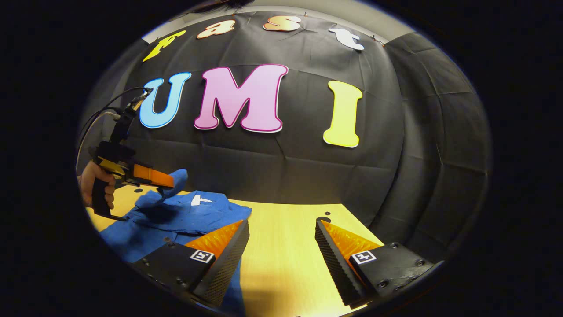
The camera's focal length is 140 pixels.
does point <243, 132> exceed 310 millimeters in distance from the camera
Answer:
yes
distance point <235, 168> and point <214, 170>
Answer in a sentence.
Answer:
It's about 93 millimeters.
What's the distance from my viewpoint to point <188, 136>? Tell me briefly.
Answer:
About 471 millimeters from the camera.
